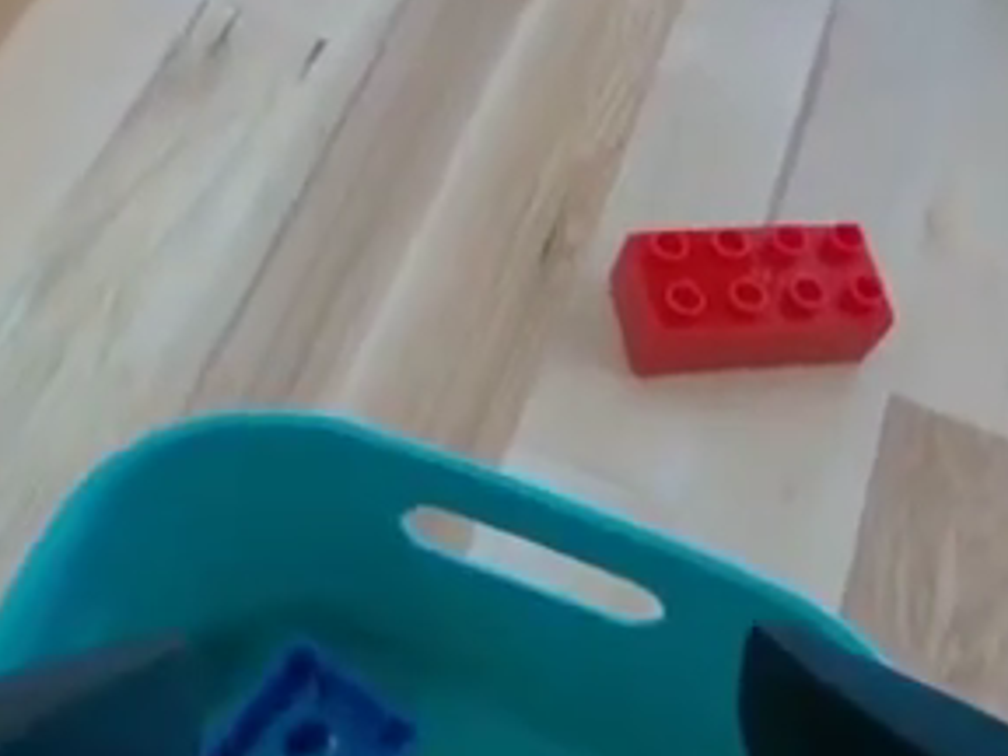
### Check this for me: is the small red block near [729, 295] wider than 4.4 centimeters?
no

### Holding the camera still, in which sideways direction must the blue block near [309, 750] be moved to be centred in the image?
right

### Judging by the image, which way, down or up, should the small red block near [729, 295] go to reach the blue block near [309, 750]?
down

